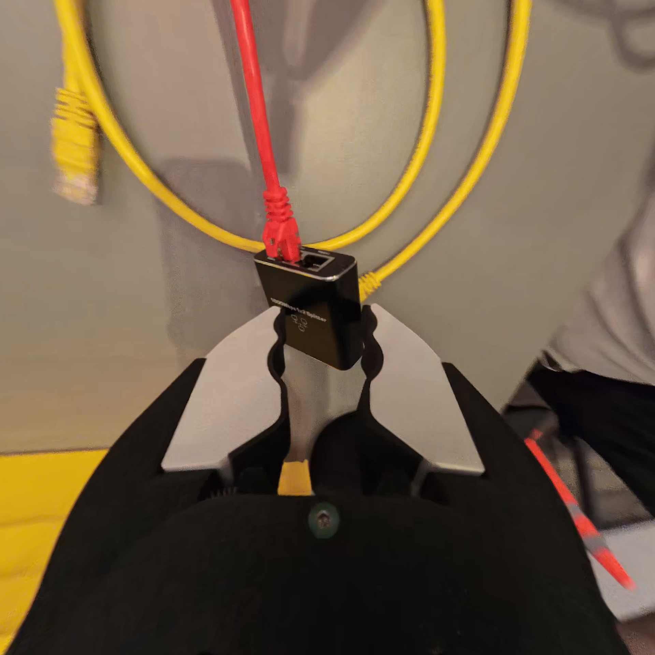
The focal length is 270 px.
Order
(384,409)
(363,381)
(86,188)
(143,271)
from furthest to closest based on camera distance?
1. (363,381)
2. (143,271)
3. (86,188)
4. (384,409)

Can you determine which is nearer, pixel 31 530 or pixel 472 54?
pixel 472 54

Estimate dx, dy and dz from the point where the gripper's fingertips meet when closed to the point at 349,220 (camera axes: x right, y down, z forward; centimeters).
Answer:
(1.4, -5.2, 1.1)

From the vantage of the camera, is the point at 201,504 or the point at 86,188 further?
the point at 86,188

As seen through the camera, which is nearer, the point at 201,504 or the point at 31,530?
the point at 201,504

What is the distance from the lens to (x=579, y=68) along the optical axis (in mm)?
137

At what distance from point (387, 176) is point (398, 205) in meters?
0.017

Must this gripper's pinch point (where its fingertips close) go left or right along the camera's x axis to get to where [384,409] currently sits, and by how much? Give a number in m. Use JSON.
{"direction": "right", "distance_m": 0.017}

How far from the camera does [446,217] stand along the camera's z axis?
0.516ft

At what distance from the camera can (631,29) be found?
132 mm

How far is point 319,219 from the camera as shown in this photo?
0.498ft

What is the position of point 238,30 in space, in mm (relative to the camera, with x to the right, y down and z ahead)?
(-28, -93, 86)

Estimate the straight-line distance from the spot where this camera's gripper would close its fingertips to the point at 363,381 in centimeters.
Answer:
9.7

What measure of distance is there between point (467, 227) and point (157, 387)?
228 millimetres

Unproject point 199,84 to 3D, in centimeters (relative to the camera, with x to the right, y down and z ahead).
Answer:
(-5.4, -10.3, 11.6)

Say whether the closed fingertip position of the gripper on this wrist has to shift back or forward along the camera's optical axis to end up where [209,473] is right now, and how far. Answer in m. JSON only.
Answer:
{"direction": "back", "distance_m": 0.083}

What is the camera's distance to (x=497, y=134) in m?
0.140

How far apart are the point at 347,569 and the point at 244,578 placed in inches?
0.63

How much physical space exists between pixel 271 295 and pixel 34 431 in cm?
19.4

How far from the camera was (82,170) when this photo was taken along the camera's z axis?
113mm

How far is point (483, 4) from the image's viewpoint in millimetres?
119

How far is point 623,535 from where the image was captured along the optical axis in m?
2.637

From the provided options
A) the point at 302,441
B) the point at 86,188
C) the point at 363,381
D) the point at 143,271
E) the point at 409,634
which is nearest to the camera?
the point at 409,634

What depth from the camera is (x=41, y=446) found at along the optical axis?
192mm

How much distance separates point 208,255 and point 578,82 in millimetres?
211

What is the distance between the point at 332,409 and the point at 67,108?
0.223 m

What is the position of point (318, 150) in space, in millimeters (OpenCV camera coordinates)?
(-5, -87, 136)
